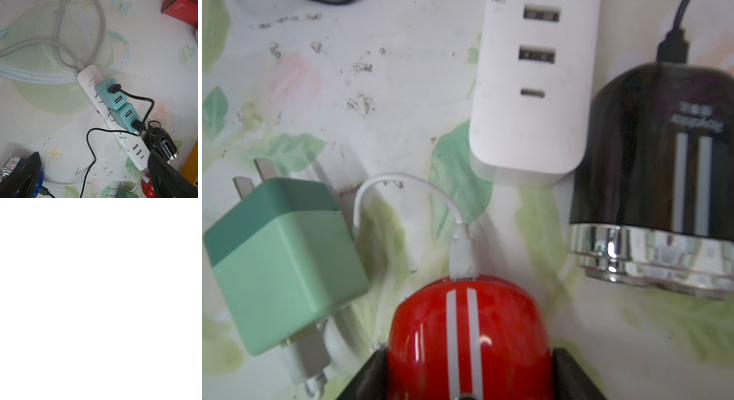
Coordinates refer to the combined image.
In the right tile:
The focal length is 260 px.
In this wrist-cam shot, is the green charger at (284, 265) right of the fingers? Nope.
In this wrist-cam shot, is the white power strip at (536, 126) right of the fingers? Yep.
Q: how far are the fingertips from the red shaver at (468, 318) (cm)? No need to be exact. 3 centimeters.
